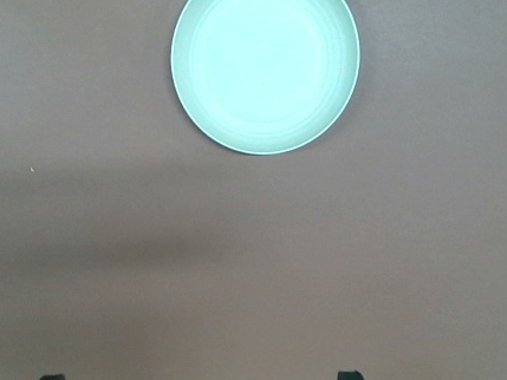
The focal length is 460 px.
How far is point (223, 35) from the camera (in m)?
0.556
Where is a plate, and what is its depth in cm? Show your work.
Position in the image: (266, 50)
Edge pixels: (171, 56), (358, 56)
Size in the image = 358 - 171 = 187 px
True size ≈ 22.4 cm
Depth = focal length · true size / size in the image = 460 · 22.4 / 187 = 55.1 cm
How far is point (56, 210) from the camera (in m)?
0.624
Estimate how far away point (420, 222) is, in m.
0.612
